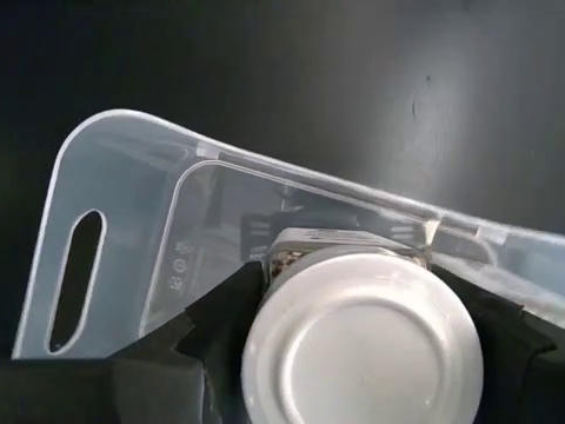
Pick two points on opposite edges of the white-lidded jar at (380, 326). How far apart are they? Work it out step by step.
True span ≈ 4.2 cm
Edges: (252, 326), (474, 326)
Apparent span = 474 - 252 = 222 px
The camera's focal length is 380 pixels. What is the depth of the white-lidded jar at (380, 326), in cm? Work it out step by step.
Depth = focal length · true span / apparent span = 380 · 4.2 / 222 = 7.2 cm
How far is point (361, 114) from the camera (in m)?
0.197
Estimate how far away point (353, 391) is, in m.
0.070
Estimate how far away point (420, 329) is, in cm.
7.0
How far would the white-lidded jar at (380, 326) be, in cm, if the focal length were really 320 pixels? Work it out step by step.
Depth = focal length · true span / apparent span = 320 · 4.2 / 222 = 6.1 cm
